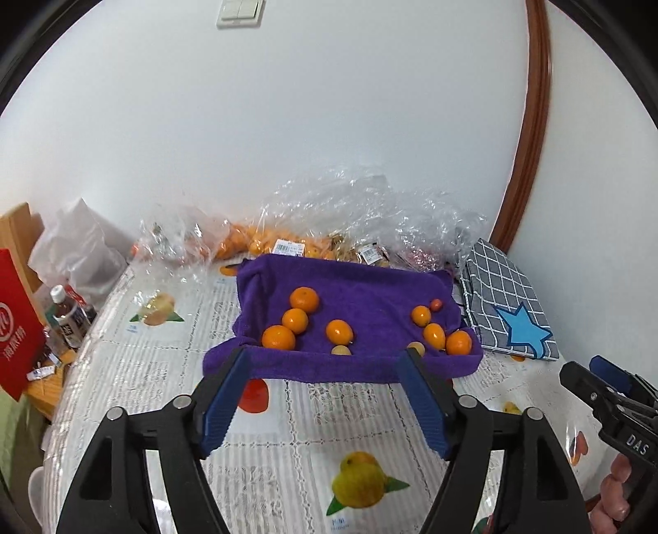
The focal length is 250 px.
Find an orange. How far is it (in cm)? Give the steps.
Position in the image: (277, 336)
Edges: (262, 335), (295, 339)
Size in the image = sqrt((295 - 262)**2 + (339 - 335)**2) = 33 px
Actual size ~ 3.9 cm
Distance = focal length * actual size / size in the image = 250 * 3.9 / 33 = 29.5 cm
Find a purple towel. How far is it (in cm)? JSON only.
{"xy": [375, 299], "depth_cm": 42.0}
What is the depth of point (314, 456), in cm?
20.4
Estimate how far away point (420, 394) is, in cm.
8.3
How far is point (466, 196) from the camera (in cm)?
59.7
